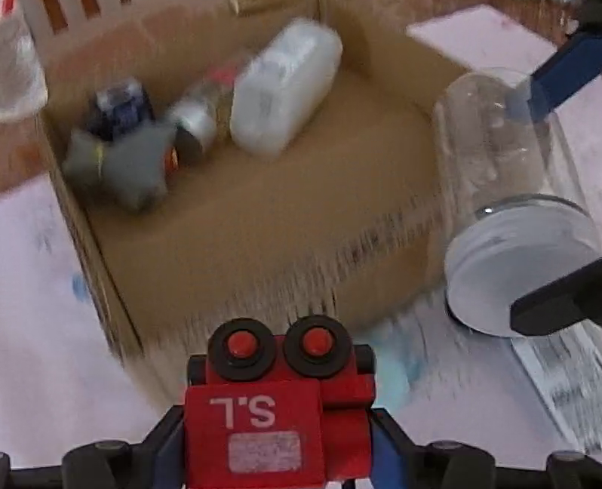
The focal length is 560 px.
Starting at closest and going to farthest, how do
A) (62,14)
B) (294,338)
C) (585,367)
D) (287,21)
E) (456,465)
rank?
(456,465)
(294,338)
(585,367)
(287,21)
(62,14)

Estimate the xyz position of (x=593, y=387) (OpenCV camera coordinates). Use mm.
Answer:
(149, 70, 250)

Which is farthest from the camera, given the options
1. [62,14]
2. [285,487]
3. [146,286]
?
[62,14]

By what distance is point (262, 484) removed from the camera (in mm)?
128

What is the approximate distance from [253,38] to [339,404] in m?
0.35

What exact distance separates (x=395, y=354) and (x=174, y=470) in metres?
0.18

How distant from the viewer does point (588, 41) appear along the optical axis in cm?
17.9

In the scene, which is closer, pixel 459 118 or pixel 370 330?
pixel 459 118

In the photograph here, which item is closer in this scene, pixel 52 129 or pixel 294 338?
pixel 294 338

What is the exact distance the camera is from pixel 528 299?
0.510 ft

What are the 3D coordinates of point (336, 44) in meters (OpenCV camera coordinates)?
(0.026, -0.141, 0.379)

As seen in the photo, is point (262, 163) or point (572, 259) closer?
point (572, 259)

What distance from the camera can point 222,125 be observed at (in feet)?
1.22

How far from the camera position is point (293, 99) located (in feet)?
1.15

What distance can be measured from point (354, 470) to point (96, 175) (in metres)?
0.27

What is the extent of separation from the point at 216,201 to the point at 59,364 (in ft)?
0.46

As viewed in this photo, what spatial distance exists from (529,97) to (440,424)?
15.8 centimetres

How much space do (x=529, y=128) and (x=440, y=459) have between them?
0.396ft

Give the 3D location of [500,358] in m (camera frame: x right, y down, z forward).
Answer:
(0.106, 0.058, 0.279)

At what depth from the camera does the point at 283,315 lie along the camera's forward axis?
0.801 ft

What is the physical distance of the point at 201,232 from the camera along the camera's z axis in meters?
0.33

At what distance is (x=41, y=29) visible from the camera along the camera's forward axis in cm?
110.3

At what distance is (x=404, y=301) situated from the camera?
0.30 metres
